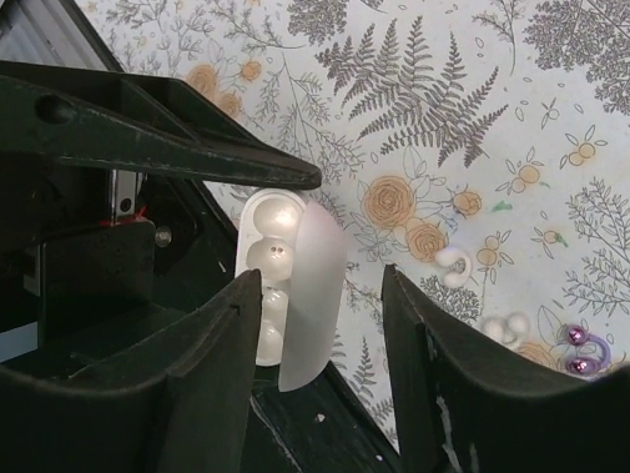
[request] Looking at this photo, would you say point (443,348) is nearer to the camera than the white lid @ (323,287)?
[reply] Yes.
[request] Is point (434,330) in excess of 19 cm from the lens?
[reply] No.
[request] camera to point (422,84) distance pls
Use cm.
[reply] 35.3 cm.
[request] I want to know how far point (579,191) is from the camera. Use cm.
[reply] 30.3 cm.
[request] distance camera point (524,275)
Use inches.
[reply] 12.5 in.
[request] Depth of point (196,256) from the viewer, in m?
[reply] 0.448 m.
